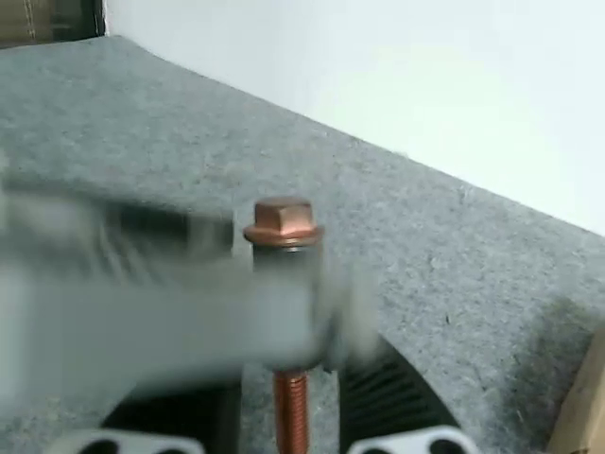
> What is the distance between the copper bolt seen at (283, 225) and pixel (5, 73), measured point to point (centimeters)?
~56.8 centimeters.
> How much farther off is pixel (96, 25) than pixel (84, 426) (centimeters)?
~47.2 centimeters.
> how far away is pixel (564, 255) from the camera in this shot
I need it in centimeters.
~37.4 centimeters.
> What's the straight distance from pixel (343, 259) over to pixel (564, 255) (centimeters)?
~20.2 centimeters.
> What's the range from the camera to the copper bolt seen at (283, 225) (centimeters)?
~10.9 centimeters.
